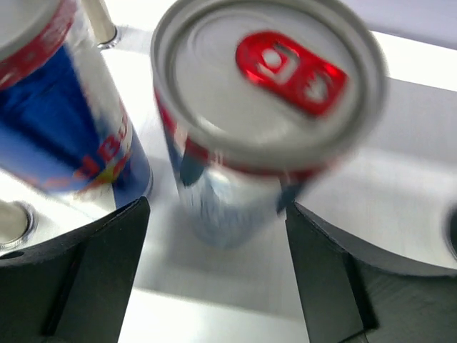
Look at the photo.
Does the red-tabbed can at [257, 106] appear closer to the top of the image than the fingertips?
Yes.
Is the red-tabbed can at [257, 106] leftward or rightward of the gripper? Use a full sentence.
To grasp the red-tabbed can at [257, 106], the jaws have to slide right.
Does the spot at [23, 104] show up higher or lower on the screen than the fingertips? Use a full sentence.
In the picture, the spot at [23, 104] appears higher than the fingertips.
